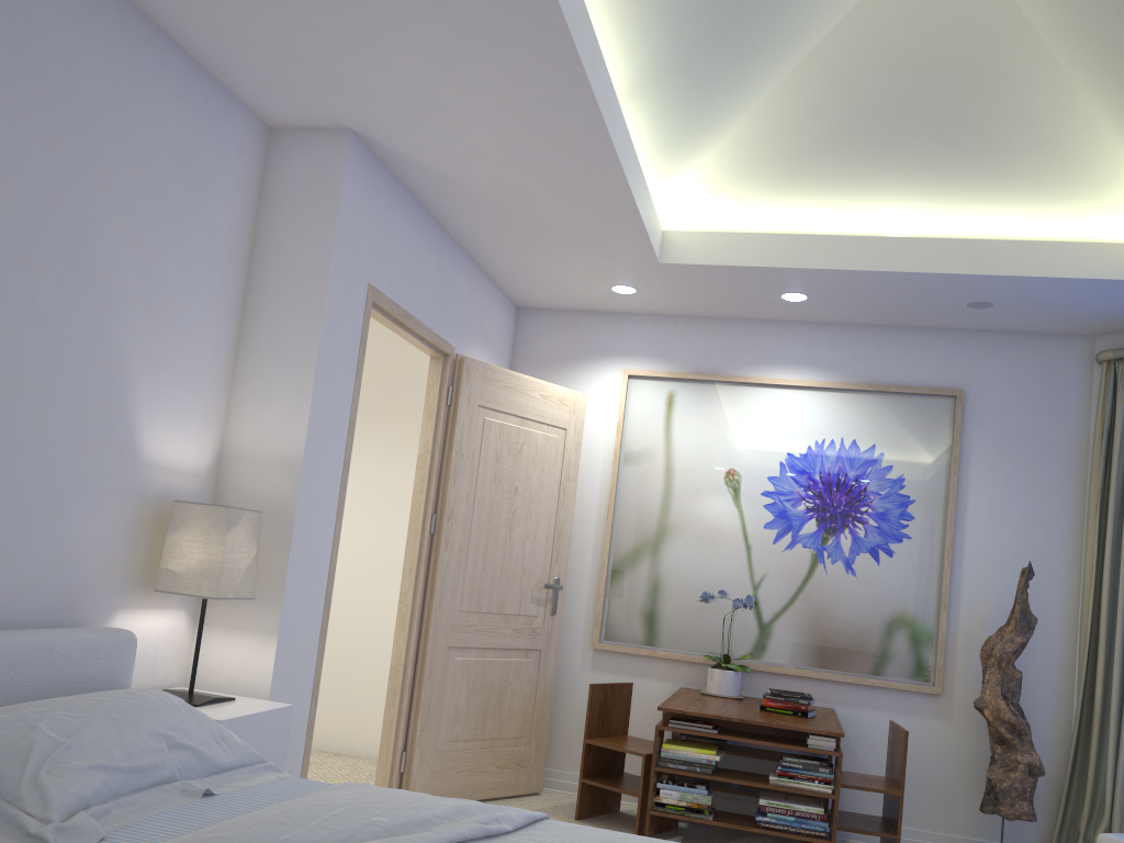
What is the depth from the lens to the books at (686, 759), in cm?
402.5
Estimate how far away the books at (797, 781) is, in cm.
392.9
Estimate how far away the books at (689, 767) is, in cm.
401.8
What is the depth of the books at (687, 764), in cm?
401.7
